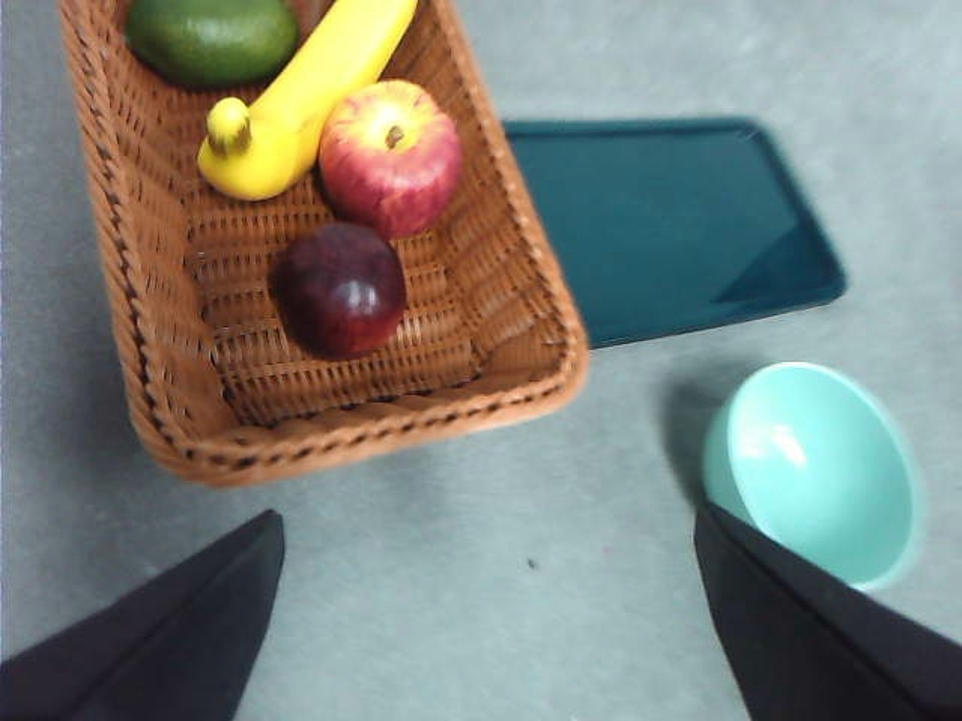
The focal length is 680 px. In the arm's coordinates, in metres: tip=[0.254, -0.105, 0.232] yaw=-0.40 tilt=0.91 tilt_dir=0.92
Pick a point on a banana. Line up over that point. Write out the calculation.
Banana: at (259, 149)
Going straight down, the gripper lands at: (349, 656)
Error right in the image ≈ -0.069 m
Error up in the image ≈ 0.194 m
Image right, in the arm's axes = (cos(yaw), sin(yaw)) = (cos(-0.40), sin(-0.40)) = (0.921, -0.389)
Image up, in the arm's axes = (-sin(yaw), cos(yaw)) = (0.389, 0.921)
Move = error right × image right + error up × image up = -0.069 × (0.921, -0.389) + 0.194 × (0.389, 0.921) = (0.012, 0.206) m
Goal = tip + move = (0.254, -0.105) + (0.012, 0.206) = (0.266, 0.101) m
Distance to move = √(0.012² + 0.206²) = 0.206 m
Lined up before the move (within 0.02 m)? 0.206 ≥ 0.02, so no
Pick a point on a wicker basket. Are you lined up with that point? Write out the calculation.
Wicker basket: at (232, 406)
Going straight down, the gripper lands at: (349, 656)
Error right in the image ≈ -0.066 m
Error up in the image ≈ 0.101 m
Image right, in the arm's axes = (cos(yaw), sin(yaw)) = (cos(-0.40), sin(-0.40)) = (0.921, -0.389)
Image up, in the arm's axes = (-sin(yaw), cos(yaw)) = (0.389, 0.921)
Move = error right × image right + error up × image up = -0.066 × (0.921, -0.389) + 0.101 × (0.389, 0.921) = (-0.021, 0.119) m
Goal = tip + move = (0.254, -0.105) + (-0.021, 0.119) = (0.233, 0.014) m
Distance to move = √((-0.021)² + 0.119²) = 0.121 m
Lined up (within 0.02 m)? 0.121 ≥ 0.02, so no
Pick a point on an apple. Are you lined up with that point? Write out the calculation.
Apple: at (388, 156)
Going straight down, the gripper lands at: (349, 656)
Error right in the image ≈ -0.014 m (measured parallel to the ground, though from here the point appears right of the landing spot)
Error up in the image ≈ 0.205 m
Image right, in the arm's axes = (cos(yaw), sin(yaw)) = (cos(-0.40), sin(-0.40)) = (0.921, -0.389)
Image up, in the arm's axes = (-sin(yaw), cos(yaw)) = (0.389, 0.921)
Move = error right × image right + error up × image up = -0.014 × (0.921, -0.389) + 0.205 × (0.389, 0.921) = (0.067, 0.194) m
Goal = tip + move = (0.254, -0.105) + (0.067, 0.194) = (0.321, 0.089) m
Distance to move = √(0.067² + 0.194²) = 0.205 m
Lined up (within 0.02 m)? 0.205 ≥ 0.02, so no
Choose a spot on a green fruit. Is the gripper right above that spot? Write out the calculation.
Green fruit: at (202, 44)
Going straight down, the gripper lands at: (349, 656)
Error right in the image ≈ -0.108 m
Error up in the image ≈ 0.267 m
Image right, in the arm's axes = (cos(yaw), sin(yaw)) = (cos(-0.40), sin(-0.40)) = (0.921, -0.389)
Image up, in the arm's axes = (-sin(yaw), cos(yaw)) = (0.389, 0.921)
Move = error right × image right + error up × image up = -0.108 × (0.921, -0.389) + 0.267 × (0.389, 0.921) = (0.004, 0.288) m
Goal = tip + move = (0.254, -0.105) + (0.004, 0.288) = (0.258, 0.183) m
Distance to move = √(0.004² + 0.288²) = 0.288 m
Lined up (within 0.02 m)? 0.288 ≥ 0.02, so no
